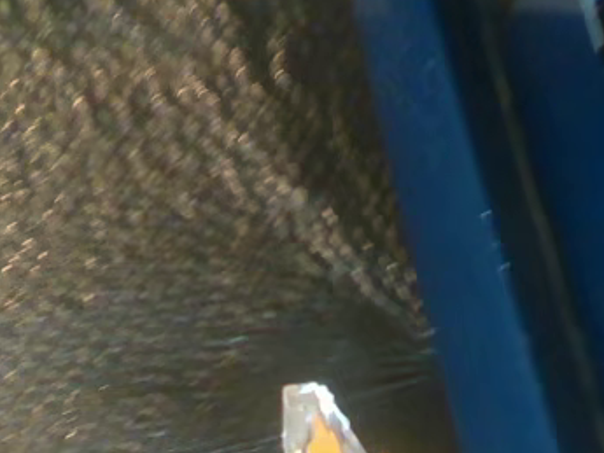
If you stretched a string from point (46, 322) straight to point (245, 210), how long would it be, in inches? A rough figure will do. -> About 4in apart.
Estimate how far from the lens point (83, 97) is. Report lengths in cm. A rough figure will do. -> Depth: 51cm.
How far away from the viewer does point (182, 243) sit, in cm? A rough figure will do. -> Looks like 51cm.
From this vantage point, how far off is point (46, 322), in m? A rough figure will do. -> The depth is 0.47m.
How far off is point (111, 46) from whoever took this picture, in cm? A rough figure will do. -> 52cm or so.
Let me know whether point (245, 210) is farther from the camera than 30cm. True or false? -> True.
